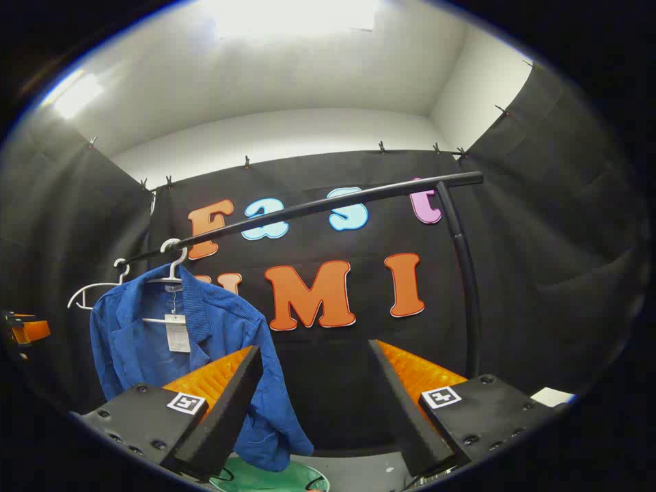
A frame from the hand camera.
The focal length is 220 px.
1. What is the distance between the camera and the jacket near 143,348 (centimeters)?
27.4 cm.
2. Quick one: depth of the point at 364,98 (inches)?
96.7 in.
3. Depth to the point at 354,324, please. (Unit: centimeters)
89.5 cm.
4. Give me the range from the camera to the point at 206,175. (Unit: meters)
1.192 m.
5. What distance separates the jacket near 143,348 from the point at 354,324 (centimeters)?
80.5 cm.
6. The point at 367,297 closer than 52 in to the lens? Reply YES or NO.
YES.
